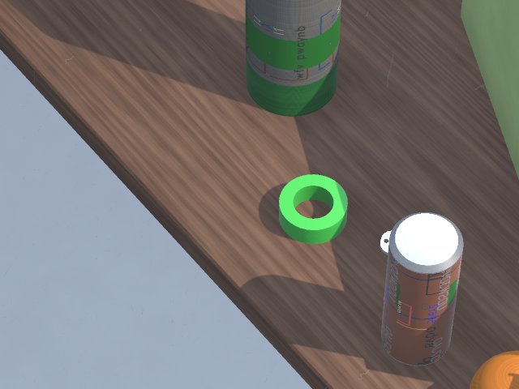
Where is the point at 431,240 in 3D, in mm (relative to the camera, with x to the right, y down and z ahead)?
(122, 33, 1553)

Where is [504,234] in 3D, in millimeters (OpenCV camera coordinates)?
(193, 32, 1719)

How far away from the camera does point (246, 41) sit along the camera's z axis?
1759mm

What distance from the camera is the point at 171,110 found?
1791 mm

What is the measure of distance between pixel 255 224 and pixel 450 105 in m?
0.20

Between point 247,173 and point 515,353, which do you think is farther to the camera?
point 247,173

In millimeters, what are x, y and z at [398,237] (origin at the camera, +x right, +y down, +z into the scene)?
(99, 30, 1555)

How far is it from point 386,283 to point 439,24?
0.33 m

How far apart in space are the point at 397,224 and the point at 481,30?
28.6 cm

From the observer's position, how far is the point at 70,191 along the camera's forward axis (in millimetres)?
2724

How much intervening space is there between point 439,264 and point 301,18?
0.26m

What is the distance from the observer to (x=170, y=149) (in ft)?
5.80

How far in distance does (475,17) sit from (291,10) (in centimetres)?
19.4

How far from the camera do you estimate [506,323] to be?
167.1cm

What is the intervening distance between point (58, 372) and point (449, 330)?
102.2cm

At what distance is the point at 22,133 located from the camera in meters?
2.78

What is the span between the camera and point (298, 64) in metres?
1.73

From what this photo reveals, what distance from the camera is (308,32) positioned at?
5.587 ft

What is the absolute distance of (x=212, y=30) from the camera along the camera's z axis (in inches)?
72.50
